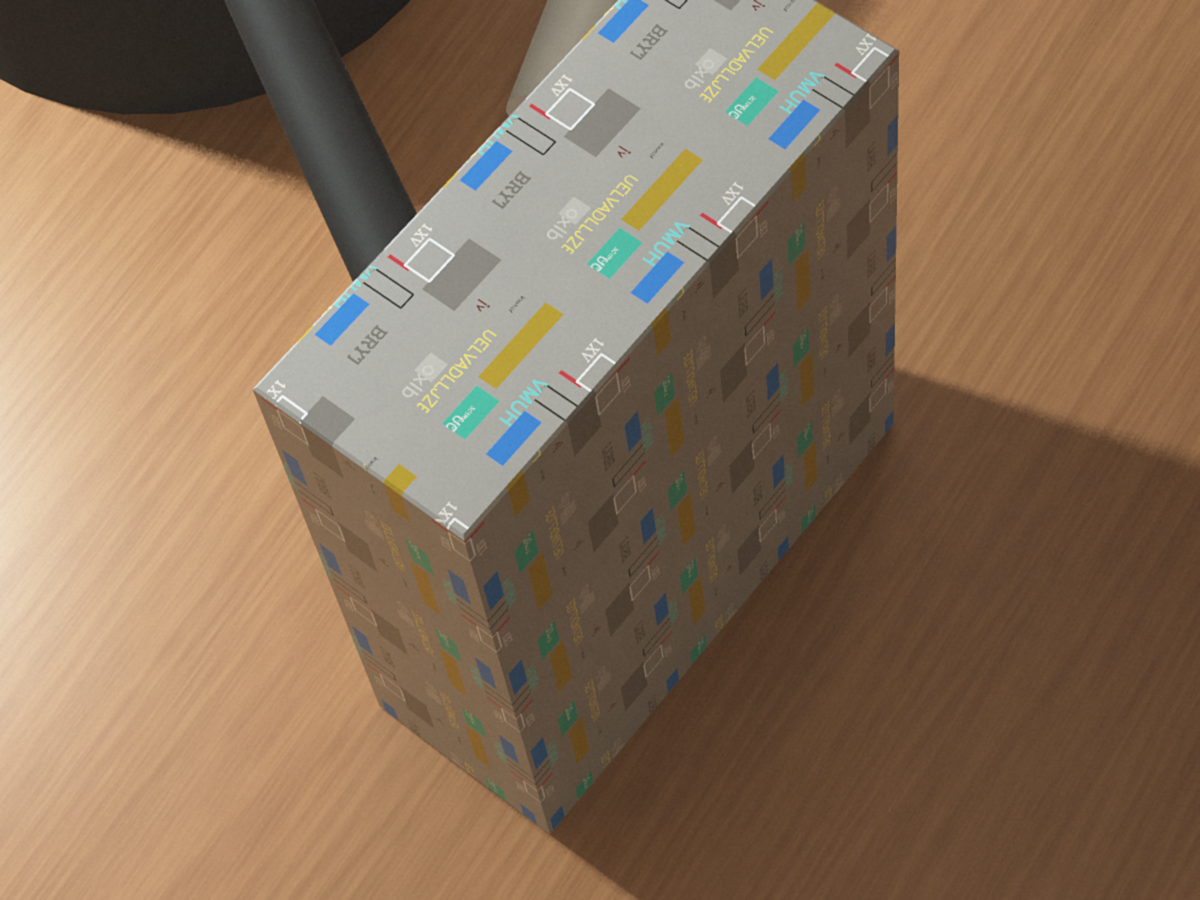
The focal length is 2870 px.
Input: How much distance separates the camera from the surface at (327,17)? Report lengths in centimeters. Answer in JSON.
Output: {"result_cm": 88.8}
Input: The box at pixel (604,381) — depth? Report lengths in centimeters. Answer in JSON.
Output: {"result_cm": 63.3}
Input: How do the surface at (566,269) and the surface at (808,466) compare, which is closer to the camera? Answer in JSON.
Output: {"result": "surface at (566,269)"}
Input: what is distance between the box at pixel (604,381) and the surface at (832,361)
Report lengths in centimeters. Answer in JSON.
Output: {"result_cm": 13.6}
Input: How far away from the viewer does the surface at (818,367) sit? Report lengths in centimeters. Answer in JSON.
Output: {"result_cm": 74.7}
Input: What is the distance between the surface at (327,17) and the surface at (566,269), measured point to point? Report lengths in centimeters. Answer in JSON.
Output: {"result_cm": 27.0}
